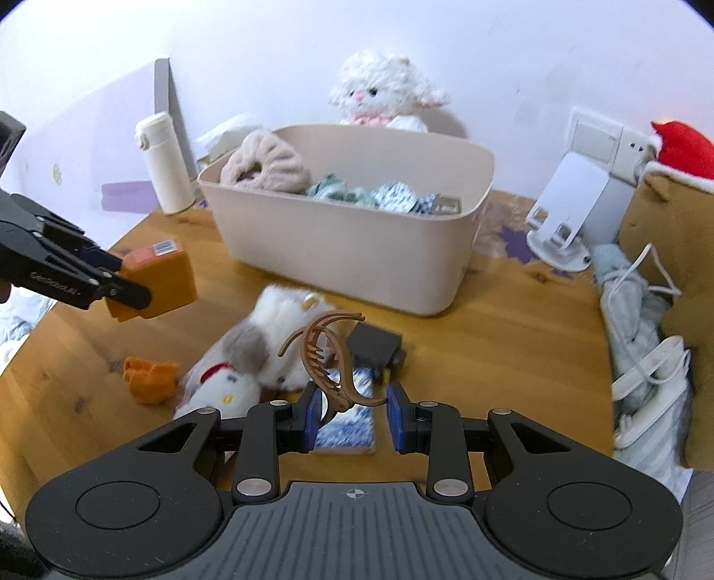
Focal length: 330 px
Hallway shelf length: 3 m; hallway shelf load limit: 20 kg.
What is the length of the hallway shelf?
The hallway shelf is 3 m long.
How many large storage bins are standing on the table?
Just one
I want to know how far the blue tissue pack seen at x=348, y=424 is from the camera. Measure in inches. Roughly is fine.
Roughly 9 inches.
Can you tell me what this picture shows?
A robot gripper holds a brown hair claw clip over a wooden table with plush toys, a large bin and other small items, while another gripper on the left holds an orange box.
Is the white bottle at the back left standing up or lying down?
Standing upright
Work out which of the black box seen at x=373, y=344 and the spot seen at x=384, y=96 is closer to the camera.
The black box.
